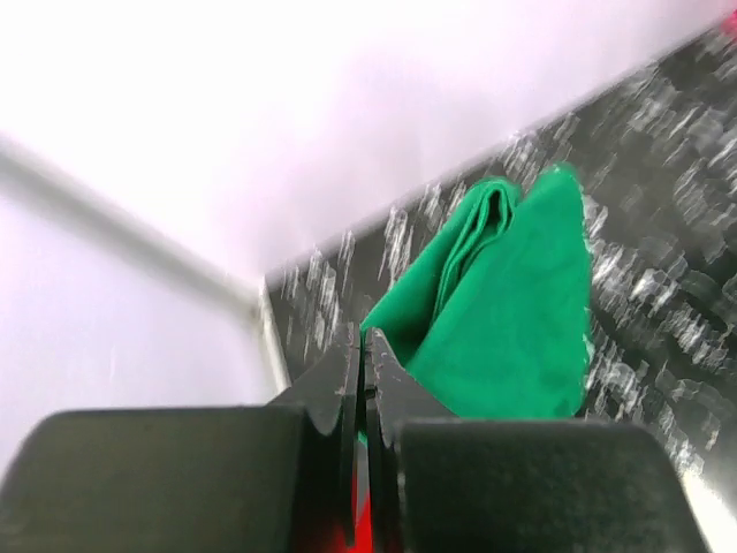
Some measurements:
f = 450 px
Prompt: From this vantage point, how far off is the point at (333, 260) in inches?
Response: 32.1 in

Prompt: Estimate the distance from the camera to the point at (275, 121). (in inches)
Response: 22.5 in

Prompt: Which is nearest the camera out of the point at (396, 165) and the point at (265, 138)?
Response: the point at (265, 138)

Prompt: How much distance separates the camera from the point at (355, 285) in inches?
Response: 30.5 in

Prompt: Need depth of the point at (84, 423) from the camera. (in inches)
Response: 1.3 in

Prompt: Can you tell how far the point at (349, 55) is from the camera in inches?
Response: 21.3 in

